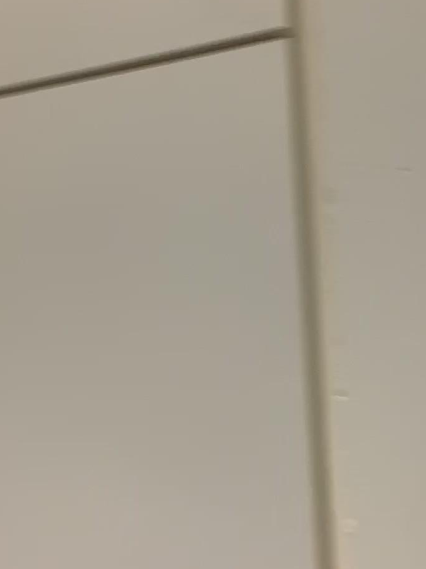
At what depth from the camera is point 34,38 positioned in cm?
101

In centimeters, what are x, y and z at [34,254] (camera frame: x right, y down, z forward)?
(-17, -3, 97)

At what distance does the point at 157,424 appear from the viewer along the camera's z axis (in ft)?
2.93

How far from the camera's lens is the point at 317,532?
828mm

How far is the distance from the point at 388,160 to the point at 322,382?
0.19 metres

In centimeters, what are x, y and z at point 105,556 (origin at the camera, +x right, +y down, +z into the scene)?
(-10, 24, 89)

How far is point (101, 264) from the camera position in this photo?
941mm

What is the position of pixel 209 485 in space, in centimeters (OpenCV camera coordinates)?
(0, 18, 87)

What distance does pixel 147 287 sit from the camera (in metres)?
0.92

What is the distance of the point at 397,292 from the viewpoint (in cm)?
79

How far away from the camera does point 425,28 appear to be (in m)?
0.83

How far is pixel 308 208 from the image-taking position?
33.9 inches

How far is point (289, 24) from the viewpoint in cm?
92
